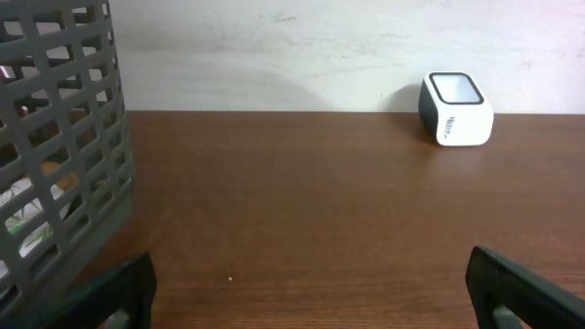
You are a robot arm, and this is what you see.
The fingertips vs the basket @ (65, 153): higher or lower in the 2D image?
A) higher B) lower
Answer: B
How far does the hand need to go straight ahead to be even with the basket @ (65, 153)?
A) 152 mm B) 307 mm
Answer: A
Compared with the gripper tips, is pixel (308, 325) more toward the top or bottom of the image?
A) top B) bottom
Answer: B
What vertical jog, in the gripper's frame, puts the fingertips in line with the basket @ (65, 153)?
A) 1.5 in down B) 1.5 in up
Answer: A
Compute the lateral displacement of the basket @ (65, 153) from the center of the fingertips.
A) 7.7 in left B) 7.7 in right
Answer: A
